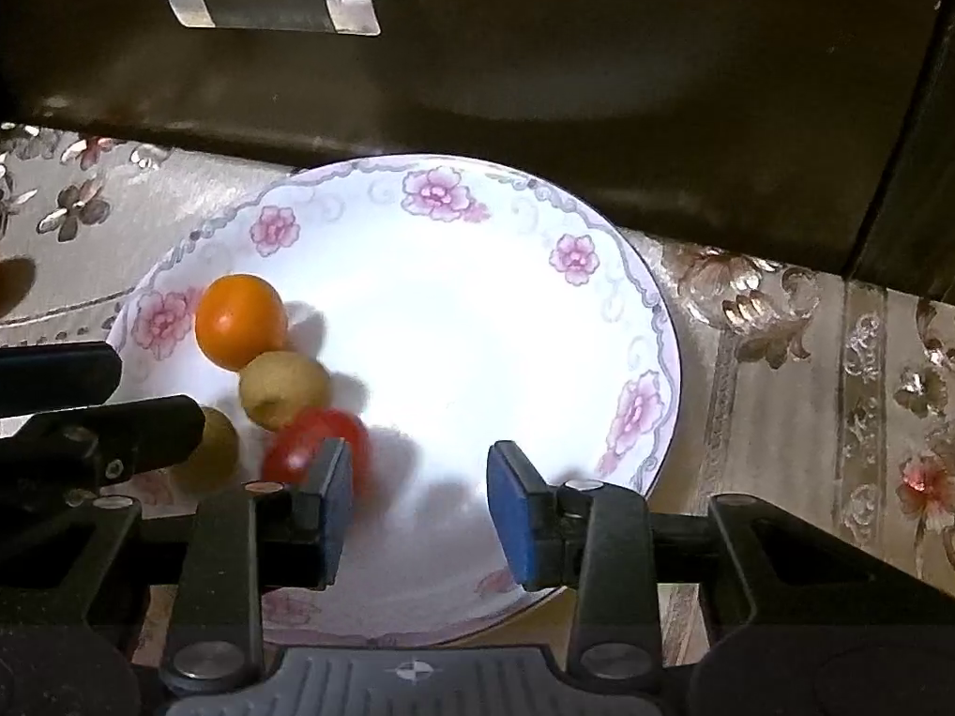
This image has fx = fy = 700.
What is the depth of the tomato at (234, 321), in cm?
23.1
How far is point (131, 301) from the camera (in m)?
0.23
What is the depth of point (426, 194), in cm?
25.7
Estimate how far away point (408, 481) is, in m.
0.20
